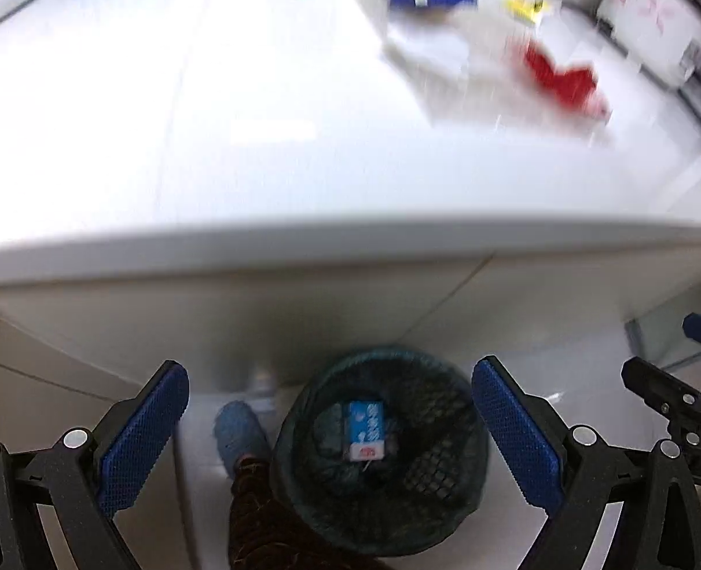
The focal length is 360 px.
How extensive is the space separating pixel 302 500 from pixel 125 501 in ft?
1.212

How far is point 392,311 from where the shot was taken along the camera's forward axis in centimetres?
33.5

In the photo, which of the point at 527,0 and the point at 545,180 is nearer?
the point at 545,180

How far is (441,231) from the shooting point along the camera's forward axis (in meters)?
0.161

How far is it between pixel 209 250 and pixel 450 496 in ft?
1.520

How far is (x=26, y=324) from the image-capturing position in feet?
0.781

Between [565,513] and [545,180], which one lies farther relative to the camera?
[545,180]

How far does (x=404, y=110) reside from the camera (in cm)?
17.5

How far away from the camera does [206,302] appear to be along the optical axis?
246mm

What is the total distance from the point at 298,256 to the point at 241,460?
753 mm

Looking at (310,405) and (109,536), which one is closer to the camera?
(109,536)

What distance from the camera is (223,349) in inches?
15.21

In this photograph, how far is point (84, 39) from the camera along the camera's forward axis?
0.565 feet

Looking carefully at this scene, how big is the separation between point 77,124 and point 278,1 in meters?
0.186

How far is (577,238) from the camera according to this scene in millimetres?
192

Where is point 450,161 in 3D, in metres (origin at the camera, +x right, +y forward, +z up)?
(0.050, 0.165, 0.061)

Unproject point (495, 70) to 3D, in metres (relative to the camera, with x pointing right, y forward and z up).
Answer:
(0.113, 0.218, 0.159)
